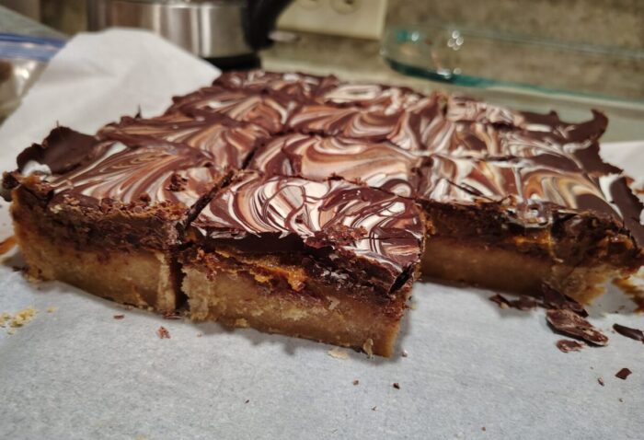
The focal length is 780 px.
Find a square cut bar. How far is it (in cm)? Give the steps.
Position in the image: (304, 260)
Edges: (187, 250), (417, 269)
Size in the image = √((417 − 187)² + (269 − 250)²) = 231 px
Real size ≈ 4.9 cm
Distance from the camera = focal length × real size ÷ size in the image = 780 × 4.9 ÷ 231 = 16.5 cm
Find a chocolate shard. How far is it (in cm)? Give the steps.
Position in the image: (575, 327)
Edges: (546, 312), (607, 342)
Size in the image = √((607 − 546)² + (342 − 312)²) = 68 px
Real size ≈ 1.6 cm
Distance from the camera = focal length × real size ÷ size in the image = 780 × 1.6 ÷ 68 = 18.4 cm
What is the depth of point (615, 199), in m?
0.19
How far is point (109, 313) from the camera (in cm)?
17.1
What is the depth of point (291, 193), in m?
0.17
